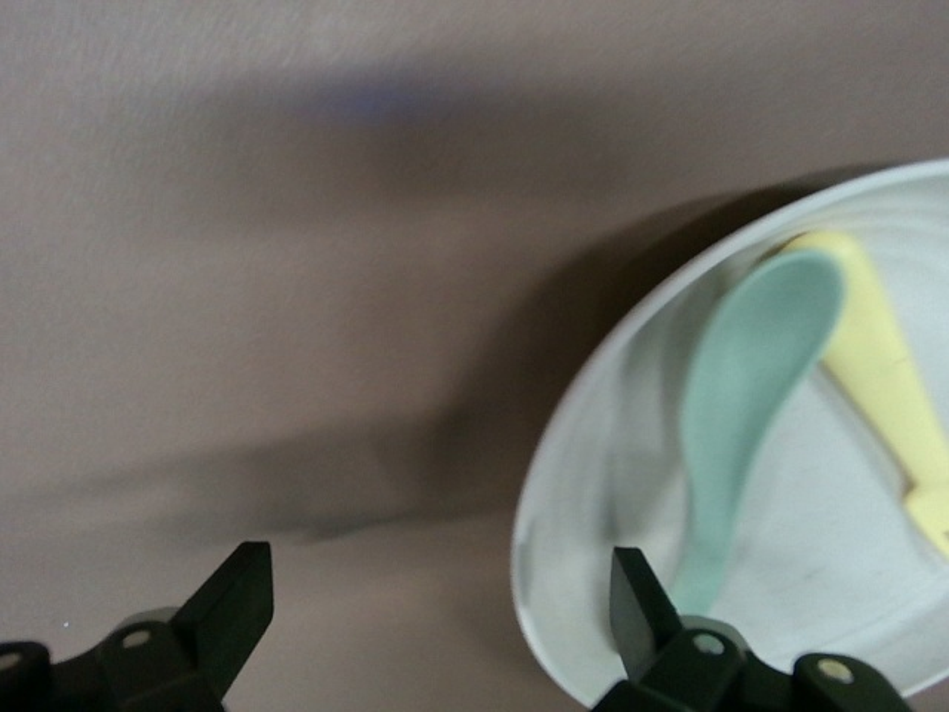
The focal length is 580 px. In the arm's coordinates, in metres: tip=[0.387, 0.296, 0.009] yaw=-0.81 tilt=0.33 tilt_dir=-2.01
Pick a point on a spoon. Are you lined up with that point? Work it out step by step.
Spoon: pixel (768, 330)
Spot straight below the gripper: (439, 538)
Offset right in the picture ≈ 0.089 m
Offset up in the picture ≈ 0.069 m
Picture right, in the arm's axes = (cos(yaw), sin(yaw)) = (cos(-0.81), sin(-0.81)) = (0.689, -0.724)
Picture up, in the arm's axes = (-sin(yaw), cos(yaw)) = (0.724, 0.689)
Move = offset right * picture right + offset up * picture up = 0.089 * (0.689, -0.724) + 0.069 * (0.724, 0.689) = (0.111, -0.017) m
Target = tip + move = (0.387, 0.296) + (0.111, -0.017) = (0.498, 0.279) m
Distance to move = sqrt(0.111^2 + (-0.017)^2) = 0.112 m
Lined up (within 0.02 m)? 0.112 >= 0.02, so no
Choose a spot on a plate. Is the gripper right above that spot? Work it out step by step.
Plate: pixel (832, 570)
Spot straight below the gripper: (439, 538)
Offset right in the picture ≈ 0.142 m
Offset up in the picture ≈ -0.031 m
Picture right, in the arm's axes = (cos(yaw), sin(yaw)) = (cos(-0.81), sin(-0.81)) = (0.689, -0.724)
Picture up, in the arm's axes = (-sin(yaw), cos(yaw)) = (0.724, 0.689)
Move = offset right * picture right + offset up * picture up = 0.142 * (0.689, -0.724) + (-0.031) * (0.724, 0.689) = (0.075, -0.124) m
Target = tip + move = (0.387, 0.296) + (0.075, -0.124) = (0.462, 0.172) m
Distance to move = sqrt(0.075^2 + (-0.124)^2) = 0.145 m
Lined up (within 0.02 m)? 0.145 >= 0.02, so no
